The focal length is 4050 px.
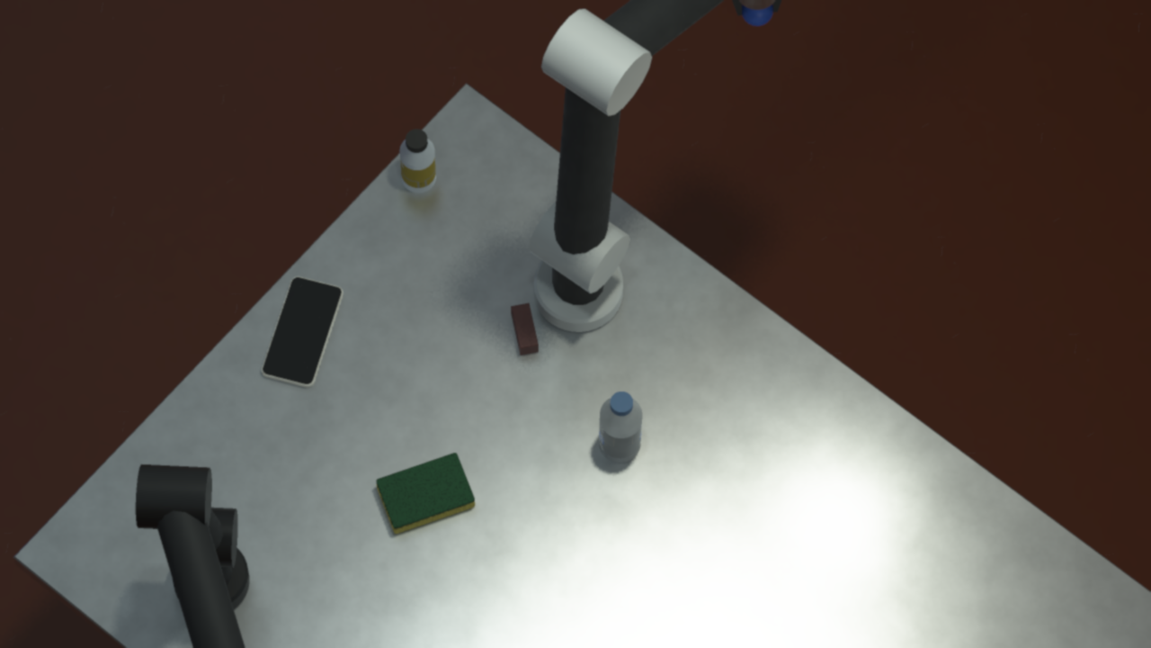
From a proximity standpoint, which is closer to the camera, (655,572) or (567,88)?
(567,88)

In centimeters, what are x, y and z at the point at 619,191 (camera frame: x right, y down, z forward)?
(6.8, -20.7, 633.2)

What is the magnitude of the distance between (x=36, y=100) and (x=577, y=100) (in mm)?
1644

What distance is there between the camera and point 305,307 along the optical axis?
17.999ft

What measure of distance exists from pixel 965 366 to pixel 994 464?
16.7 centimetres

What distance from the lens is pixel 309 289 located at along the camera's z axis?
5.50 metres

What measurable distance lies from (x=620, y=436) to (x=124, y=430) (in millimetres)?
1115

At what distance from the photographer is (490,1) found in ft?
21.23

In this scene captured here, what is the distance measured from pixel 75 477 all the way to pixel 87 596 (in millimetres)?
822

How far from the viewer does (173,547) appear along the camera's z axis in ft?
15.69

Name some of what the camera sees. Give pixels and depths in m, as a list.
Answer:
- sponge [425, 492]: 5.356 m
- phone [302, 332]: 5.470 m

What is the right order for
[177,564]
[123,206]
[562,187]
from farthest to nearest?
[123,206] → [562,187] → [177,564]

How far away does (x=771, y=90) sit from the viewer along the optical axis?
6409 millimetres

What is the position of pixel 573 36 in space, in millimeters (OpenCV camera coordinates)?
(-3, -349, 4925)

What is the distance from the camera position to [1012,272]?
6.28m

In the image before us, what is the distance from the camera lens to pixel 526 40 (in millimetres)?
6443

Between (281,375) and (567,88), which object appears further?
(281,375)

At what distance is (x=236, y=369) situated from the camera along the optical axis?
17.899ft
